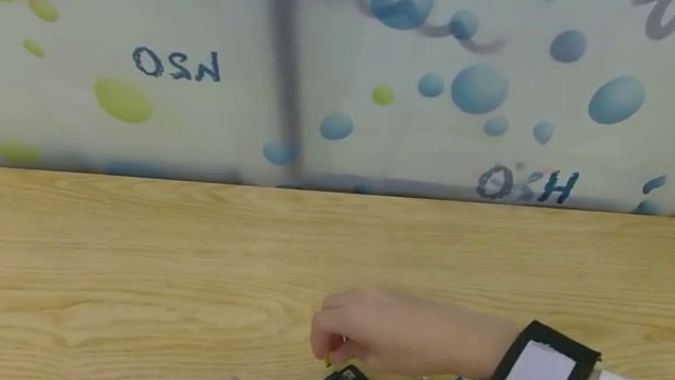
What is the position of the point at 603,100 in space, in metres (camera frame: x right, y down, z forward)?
(0.289, -0.107, 0.533)

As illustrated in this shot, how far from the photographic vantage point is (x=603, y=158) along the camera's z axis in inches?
22.85

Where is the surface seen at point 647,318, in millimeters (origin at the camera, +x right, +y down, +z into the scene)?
(332, 151, 487)

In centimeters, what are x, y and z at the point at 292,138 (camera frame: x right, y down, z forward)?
(-4.7, -6.0, 58.0)

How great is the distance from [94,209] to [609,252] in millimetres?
587

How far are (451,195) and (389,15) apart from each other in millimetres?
257

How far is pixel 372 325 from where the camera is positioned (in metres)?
0.331

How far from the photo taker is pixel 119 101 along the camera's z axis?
563 mm

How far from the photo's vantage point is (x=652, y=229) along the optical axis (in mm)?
595

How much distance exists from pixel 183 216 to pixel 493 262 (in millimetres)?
348

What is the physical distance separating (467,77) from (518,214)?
204 mm

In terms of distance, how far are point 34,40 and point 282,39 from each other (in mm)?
224

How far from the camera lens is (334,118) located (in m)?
0.572

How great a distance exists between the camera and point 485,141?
0.584m

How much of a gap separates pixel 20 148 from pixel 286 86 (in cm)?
31.9

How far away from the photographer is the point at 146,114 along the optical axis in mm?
571

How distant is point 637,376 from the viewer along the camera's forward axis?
0.440 m

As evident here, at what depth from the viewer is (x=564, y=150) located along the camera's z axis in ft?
1.901
